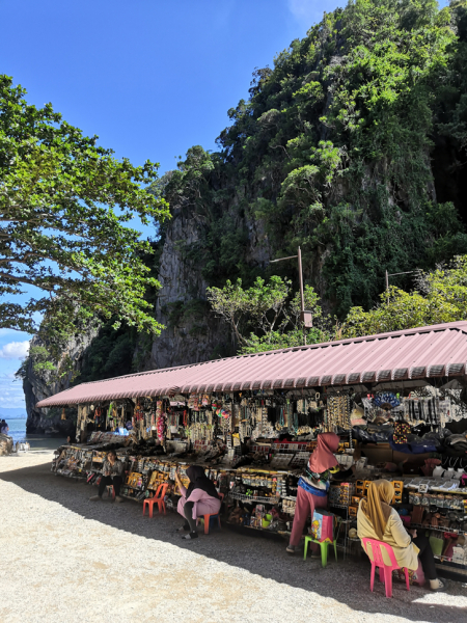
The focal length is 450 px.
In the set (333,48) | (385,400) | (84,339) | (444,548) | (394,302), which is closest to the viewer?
(444,548)

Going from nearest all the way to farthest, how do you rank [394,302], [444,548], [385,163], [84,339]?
[444,548], [394,302], [385,163], [84,339]

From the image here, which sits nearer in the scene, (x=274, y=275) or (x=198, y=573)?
(x=198, y=573)

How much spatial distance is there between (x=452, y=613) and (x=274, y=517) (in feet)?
9.60

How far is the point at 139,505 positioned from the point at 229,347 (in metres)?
24.5

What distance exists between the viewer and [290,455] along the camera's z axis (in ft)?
25.1

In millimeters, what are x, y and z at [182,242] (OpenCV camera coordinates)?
(-4792, -6437, 41812)

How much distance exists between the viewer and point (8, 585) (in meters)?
4.92

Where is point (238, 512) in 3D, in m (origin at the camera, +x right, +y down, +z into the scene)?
(0.08, 3.25, 7.25)

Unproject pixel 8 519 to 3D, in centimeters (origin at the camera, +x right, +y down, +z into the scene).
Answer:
(-403, 373, 803)

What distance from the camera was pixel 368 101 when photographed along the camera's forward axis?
2916cm

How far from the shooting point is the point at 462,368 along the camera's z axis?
4.30 metres

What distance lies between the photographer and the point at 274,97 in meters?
40.8

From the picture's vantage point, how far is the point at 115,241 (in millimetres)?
14000

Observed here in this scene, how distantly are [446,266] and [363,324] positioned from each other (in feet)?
29.6

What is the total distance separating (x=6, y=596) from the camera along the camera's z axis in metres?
4.59

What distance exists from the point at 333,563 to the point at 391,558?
4.04 feet

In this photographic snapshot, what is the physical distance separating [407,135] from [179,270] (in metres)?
22.3

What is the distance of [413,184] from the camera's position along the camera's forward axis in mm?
29438

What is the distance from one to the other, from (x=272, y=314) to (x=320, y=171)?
9820mm

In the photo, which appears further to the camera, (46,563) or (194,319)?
(194,319)

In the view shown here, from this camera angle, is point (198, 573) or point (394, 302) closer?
point (198, 573)

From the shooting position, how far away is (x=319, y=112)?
112 feet
